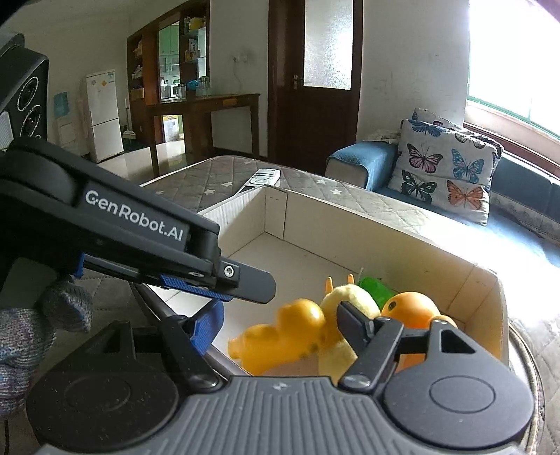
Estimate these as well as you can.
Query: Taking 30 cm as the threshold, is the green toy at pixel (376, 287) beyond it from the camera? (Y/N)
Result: N
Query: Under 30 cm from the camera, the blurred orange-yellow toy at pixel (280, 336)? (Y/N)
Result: Y
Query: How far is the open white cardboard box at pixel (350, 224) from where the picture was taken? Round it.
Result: 26 cm
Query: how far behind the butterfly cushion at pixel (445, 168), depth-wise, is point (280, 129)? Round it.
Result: 112 cm
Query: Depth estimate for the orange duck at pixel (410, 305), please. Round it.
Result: 15 cm
